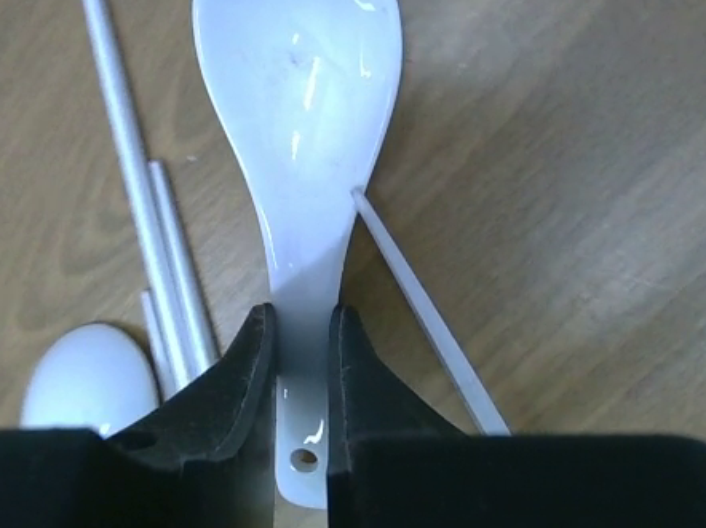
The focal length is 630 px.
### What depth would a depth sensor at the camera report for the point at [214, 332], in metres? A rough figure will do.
approx. 0.17 metres

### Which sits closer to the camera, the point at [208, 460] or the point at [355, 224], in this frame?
the point at [208, 460]

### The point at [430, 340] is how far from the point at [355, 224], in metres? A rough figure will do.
approx. 0.03 metres

